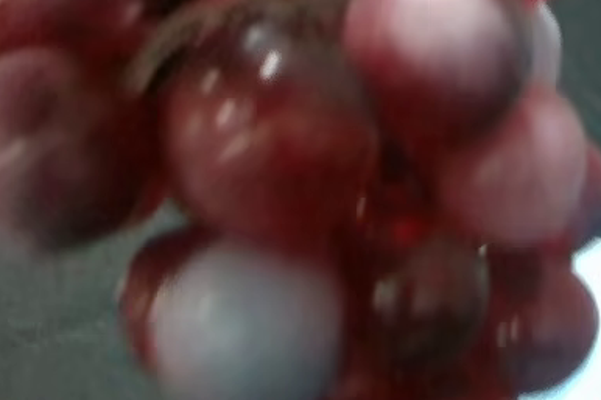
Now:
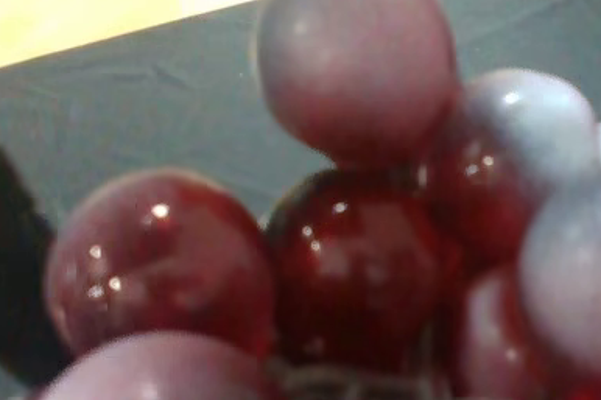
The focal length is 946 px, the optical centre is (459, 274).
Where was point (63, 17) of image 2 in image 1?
out of view
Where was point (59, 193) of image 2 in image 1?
out of view
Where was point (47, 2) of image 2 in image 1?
out of view
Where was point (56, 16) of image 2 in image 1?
out of view
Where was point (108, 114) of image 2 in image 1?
out of view
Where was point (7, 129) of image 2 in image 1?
out of view
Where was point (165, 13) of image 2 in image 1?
out of view
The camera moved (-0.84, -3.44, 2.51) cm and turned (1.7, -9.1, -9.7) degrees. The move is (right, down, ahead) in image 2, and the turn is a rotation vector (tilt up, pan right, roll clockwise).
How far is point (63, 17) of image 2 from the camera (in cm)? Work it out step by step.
Match in image 1: out of view, so can't triangulate
Depth by eye: about 153.2 cm
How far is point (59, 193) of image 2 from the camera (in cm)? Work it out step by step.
Match in image 1: out of view, so can't triangulate
Depth by eye: about 50.7 cm
